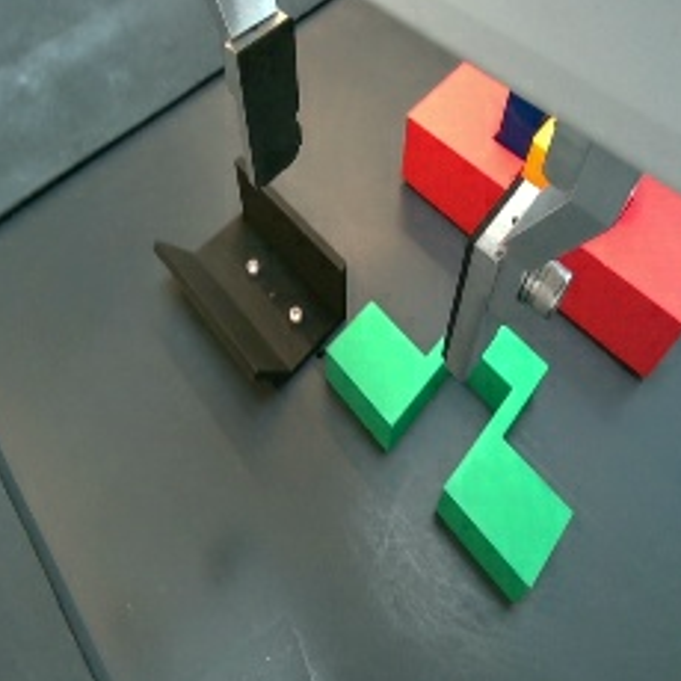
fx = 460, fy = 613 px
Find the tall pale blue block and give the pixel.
The camera can't see the tall pale blue block from here.
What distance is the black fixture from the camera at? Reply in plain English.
The estimated depth of the black fixture from the camera is 357 mm.
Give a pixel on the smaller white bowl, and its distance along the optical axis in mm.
I can't find the smaller white bowl in this picture.
